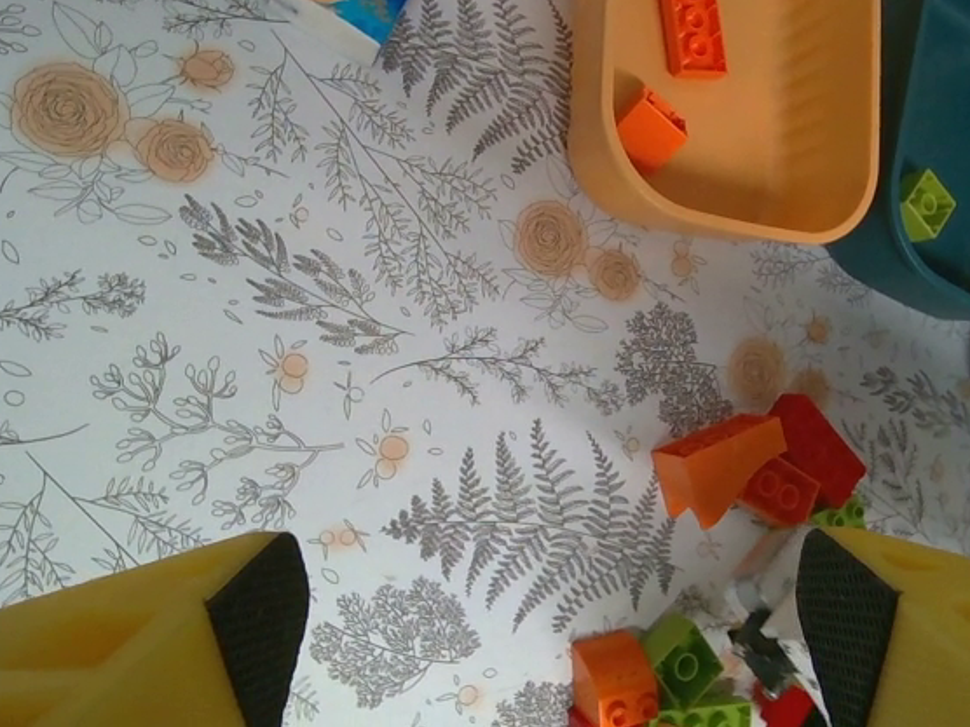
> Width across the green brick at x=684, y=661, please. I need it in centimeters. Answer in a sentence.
The width across the green brick at x=684, y=661 works out to 3.1 cm.
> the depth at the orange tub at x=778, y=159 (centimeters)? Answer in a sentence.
Looking through the camera, the orange tub at x=778, y=159 is about 40.2 cm away.
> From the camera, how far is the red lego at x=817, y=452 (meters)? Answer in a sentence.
Along the camera's viewing axis, the red lego at x=817, y=452 is 0.381 m out.
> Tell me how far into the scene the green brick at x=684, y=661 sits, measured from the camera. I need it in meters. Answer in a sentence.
The range from the camera to the green brick at x=684, y=661 is 0.343 m.
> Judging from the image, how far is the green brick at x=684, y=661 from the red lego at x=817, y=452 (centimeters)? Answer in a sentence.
The actual distance between the green brick at x=684, y=661 and the red lego at x=817, y=452 is close to 13.4 cm.
